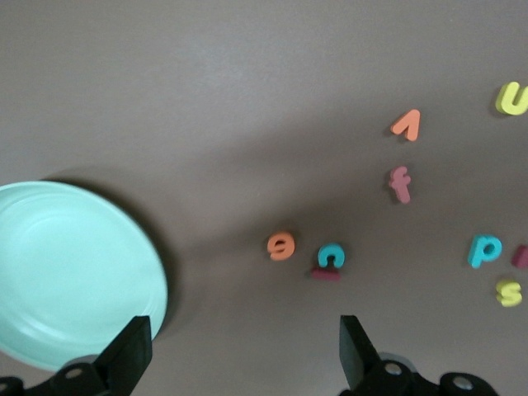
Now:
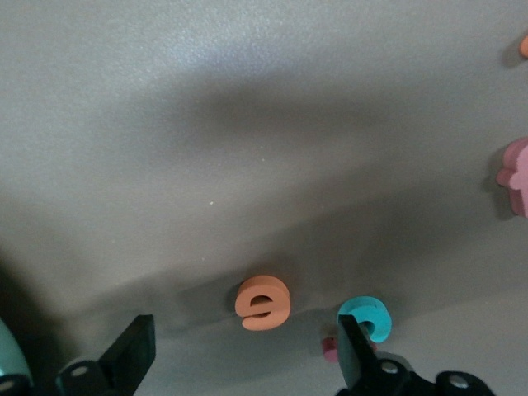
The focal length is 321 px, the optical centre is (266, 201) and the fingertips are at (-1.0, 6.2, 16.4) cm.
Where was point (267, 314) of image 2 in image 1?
[282, 251]
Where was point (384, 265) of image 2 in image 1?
[340, 226]
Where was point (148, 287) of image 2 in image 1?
[222, 235]
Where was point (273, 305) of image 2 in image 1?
[286, 246]
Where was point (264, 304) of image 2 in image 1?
[281, 245]
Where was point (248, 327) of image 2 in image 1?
[273, 258]
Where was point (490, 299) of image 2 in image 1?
[393, 246]
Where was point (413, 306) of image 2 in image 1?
[356, 249]
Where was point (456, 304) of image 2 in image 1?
[377, 248]
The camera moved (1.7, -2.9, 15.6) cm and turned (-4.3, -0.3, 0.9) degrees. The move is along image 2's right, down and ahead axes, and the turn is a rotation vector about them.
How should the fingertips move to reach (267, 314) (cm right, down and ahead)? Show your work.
Same point in image 1: (282, 251)
Lens distortion: small
Corrected for the turn = (282, 251) rotated by (4.3, 0.3, -0.9) degrees = (284, 226)
Shift in y = 226 − 314 = -88 px
Pixels from centre = 226 − 201 = 25 px
Depth = (focal length × move down − pixels from centre × move ahead) ÷ shift = (321 × (-2.9) − 25 × 15.6) ÷ (-88) = (-930.9 − 390) ÷ (-88) = -1320.9 ÷ (-88) = 15.0 cm
Right of the camera = (x − centre x) × depth ÷ focal length = (267 − 266) × 15.0 ÷ 321 = 0.0 cm
Down from the camera = (y − centre y) × depth ÷ focal length = (314 − 201) × 15.0 ÷ 321 = 5.3 cm
Offset = (right, down, depth) − fingertips = (0.0, 5.3, 15.0) − (-1.0, 6.2, 16.4) = (1.0, -0.9, -1.4) cm
Between the fingers? maybe
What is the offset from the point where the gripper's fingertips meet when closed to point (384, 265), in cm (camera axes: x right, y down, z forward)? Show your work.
Same point in image 1: (340, 226)
Lens distortion: small
Corrected for the turn = (340, 226) rotated by (4.3, 0.3, -0.9) degrees = (342, 201)
Shift in y = 201 − 265 = -64 px
Pixels from centre = 201 − 201 = 0 px
Depth = (focal length × move down − pixels from centre × move ahead) ÷ shift = (321 × (-2.9) − 0 × 15.6) ÷ (-64) = (-930.9 − 0) ÷ (-64) = -930.9 ÷ (-64) = 14.5 cm
Right of the camera = (x − centre x) × depth ÷ focal length = (384 − 266) × 14.5 ÷ 321 = 5.3 cm
Down from the camera = (y − centre y) × depth ÷ focal length = (265 − 201) × 14.5 ÷ 321 = 2.9 cm
Offset = (right, down, depth) − fingertips = (5.3, 2.9, 14.5) − (-1.0, 6.2, 16.4) = (6.3, -3.3, -1.9) cm
Between the fingers? no
